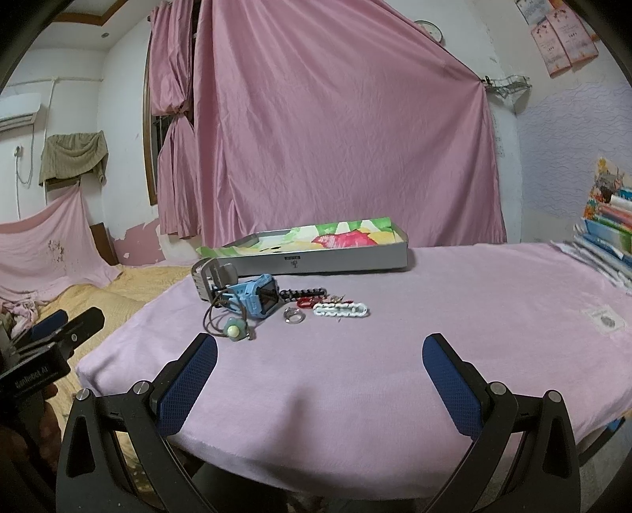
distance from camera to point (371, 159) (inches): 41.2
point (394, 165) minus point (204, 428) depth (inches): 35.8
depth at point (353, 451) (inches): 4.2
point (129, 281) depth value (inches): 59.0
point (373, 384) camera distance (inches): 6.1
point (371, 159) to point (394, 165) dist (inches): 4.5
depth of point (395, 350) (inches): 7.4
